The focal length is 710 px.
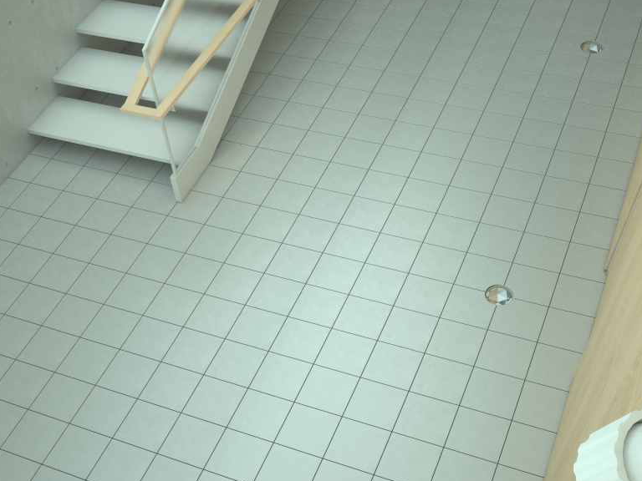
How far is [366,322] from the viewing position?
15.9 feet

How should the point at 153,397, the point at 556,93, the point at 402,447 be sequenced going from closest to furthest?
the point at 402,447 → the point at 153,397 → the point at 556,93

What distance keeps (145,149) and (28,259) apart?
1305 mm

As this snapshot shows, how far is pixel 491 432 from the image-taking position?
4.16m

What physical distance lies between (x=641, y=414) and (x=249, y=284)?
15.2 feet

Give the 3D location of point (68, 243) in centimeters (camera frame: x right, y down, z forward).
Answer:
(-193, 2, 559)

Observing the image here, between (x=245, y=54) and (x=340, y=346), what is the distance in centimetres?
286

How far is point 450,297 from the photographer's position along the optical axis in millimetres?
4979

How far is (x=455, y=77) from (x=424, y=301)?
2.60 meters

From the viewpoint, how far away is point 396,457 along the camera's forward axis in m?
4.06

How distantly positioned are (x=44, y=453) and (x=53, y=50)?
374 cm

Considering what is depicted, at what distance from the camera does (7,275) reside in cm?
536

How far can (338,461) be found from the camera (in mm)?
4051

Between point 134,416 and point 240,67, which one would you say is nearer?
point 134,416

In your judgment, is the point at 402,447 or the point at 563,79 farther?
the point at 563,79

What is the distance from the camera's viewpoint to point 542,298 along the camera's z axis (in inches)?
194

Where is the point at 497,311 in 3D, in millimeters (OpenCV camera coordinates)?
(1178, 467, 4869)

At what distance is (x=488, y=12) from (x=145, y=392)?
5017 millimetres

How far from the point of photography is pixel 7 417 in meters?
4.39

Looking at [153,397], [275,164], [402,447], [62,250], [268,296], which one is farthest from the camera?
[275,164]

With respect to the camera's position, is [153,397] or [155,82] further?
[155,82]

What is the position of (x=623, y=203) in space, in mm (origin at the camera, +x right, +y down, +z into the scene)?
(2174, -230, 5550)

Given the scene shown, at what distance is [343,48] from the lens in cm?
731
